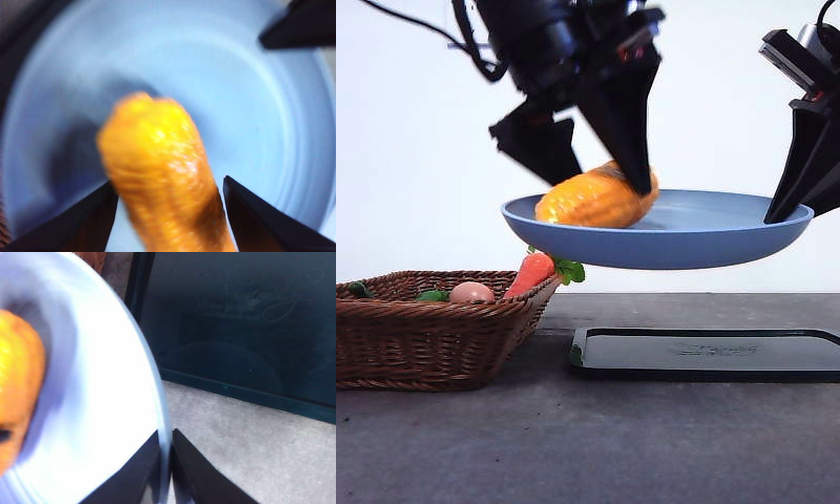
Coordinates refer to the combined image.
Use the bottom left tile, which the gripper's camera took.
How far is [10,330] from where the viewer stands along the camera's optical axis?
0.151 metres

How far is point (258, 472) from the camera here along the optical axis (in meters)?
0.211

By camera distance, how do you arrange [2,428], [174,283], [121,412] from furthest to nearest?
[174,283]
[2,428]
[121,412]

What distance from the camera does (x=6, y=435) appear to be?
0.164m

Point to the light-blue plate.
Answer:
[100, 408]

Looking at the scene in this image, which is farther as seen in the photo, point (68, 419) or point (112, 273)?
point (112, 273)

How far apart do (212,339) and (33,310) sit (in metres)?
0.140

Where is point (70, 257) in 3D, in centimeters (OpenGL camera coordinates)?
(-4.4, 5.4, -12.1)

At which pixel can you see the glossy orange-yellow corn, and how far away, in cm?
(0, 379), 14.7 cm

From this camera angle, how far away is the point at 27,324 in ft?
0.533

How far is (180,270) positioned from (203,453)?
171 mm

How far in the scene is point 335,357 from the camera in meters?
0.186

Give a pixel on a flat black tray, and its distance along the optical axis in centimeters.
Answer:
[257,313], 21.6 centimeters

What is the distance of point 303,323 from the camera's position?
198mm

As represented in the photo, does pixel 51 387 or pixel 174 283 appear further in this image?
pixel 174 283

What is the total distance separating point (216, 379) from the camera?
23.1cm

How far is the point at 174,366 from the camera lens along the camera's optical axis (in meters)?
0.254

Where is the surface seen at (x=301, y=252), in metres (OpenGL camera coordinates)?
(0.099, 0.093, -0.201)

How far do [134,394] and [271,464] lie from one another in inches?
5.18

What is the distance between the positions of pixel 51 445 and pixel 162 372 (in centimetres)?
12.1
